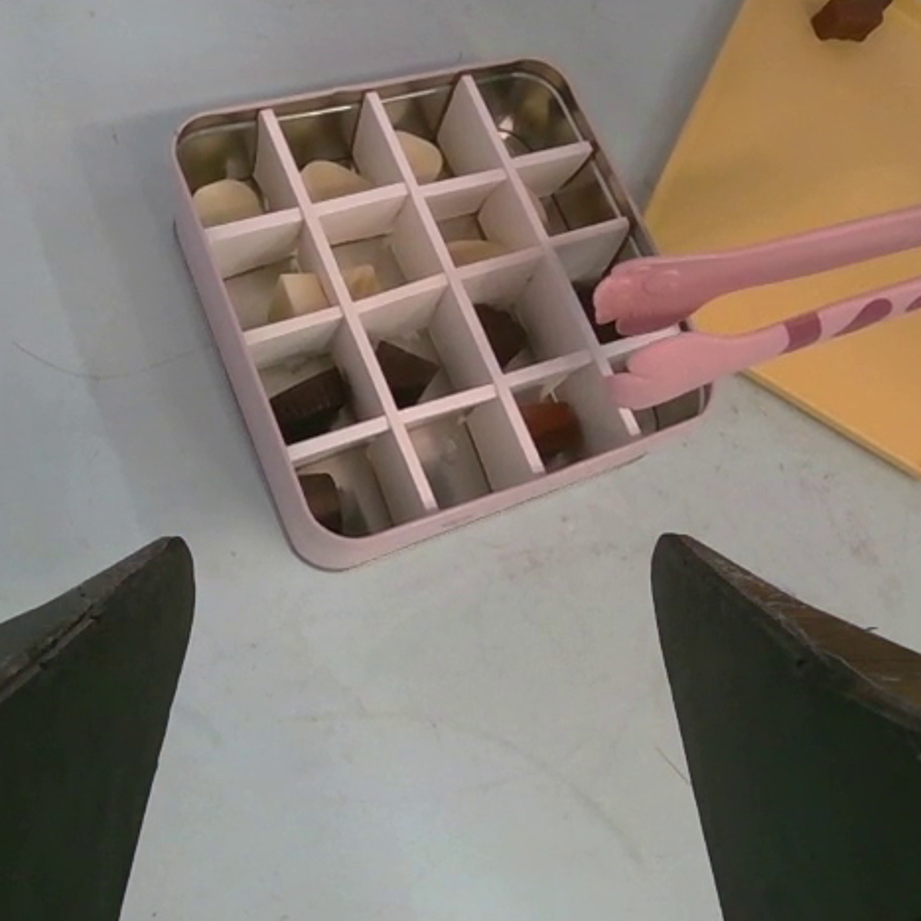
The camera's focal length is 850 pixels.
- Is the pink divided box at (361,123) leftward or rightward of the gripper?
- Left
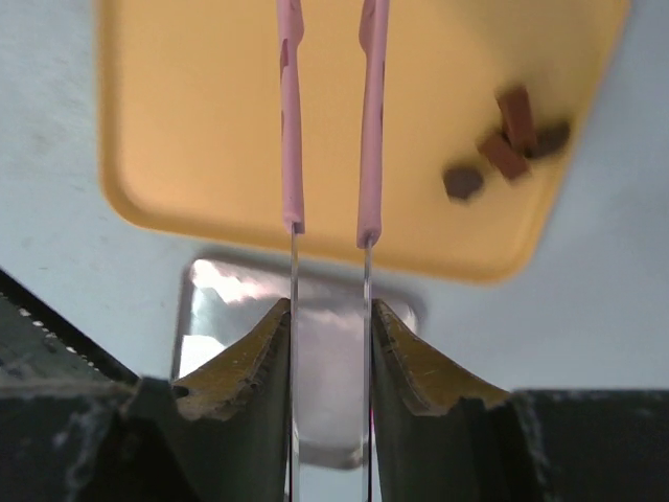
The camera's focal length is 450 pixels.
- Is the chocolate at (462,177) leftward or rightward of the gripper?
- Right
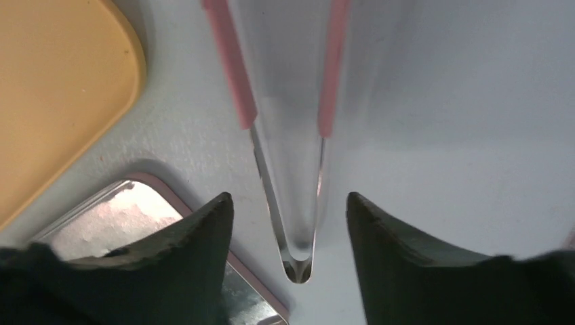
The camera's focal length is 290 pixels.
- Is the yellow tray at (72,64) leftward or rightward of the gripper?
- Left
